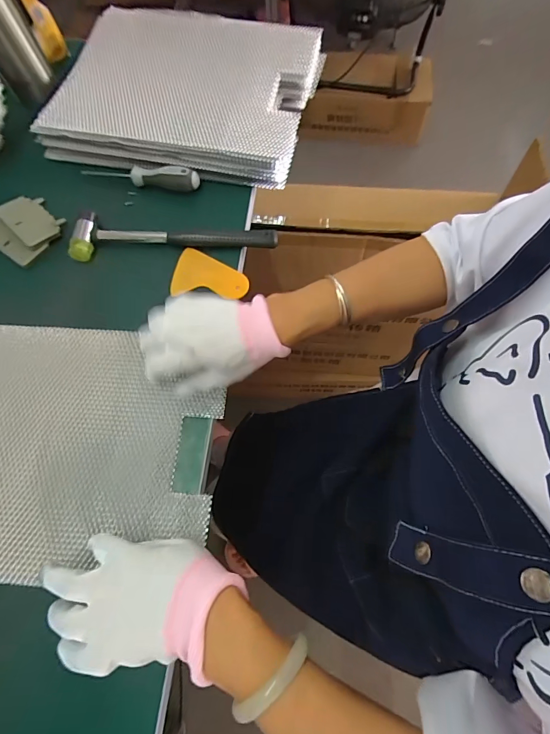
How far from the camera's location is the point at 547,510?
0.598ft

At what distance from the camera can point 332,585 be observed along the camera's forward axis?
466 mm

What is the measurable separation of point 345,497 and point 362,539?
0.05 meters

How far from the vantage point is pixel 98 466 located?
0.38 metres

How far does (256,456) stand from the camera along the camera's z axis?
0.57 m

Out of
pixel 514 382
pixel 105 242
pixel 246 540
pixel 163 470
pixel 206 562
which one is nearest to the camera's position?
pixel 514 382

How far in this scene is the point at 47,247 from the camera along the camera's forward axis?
462 mm

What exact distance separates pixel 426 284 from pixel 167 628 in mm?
347

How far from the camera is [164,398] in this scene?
39.0cm

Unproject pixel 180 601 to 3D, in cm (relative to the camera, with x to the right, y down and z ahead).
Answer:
(-6.8, 16.9, 26.8)

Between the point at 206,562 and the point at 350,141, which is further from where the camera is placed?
the point at 350,141

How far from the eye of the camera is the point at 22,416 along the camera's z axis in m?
0.40

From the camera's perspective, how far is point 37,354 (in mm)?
415

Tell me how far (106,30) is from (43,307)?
17.74 inches

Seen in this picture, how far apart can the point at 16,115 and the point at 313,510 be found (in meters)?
0.71

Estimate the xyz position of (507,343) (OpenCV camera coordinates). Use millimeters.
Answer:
(151, -15, 238)

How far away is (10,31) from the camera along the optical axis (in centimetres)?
49.7

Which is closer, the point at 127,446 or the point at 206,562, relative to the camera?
the point at 206,562

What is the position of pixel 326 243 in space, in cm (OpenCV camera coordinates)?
(7.5, -18.0, 54.5)

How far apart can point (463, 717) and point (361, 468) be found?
256 millimetres

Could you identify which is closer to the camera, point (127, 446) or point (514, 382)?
point (514, 382)

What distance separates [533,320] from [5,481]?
0.47 meters

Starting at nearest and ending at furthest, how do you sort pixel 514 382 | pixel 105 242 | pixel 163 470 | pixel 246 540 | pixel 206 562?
pixel 514 382
pixel 206 562
pixel 163 470
pixel 105 242
pixel 246 540
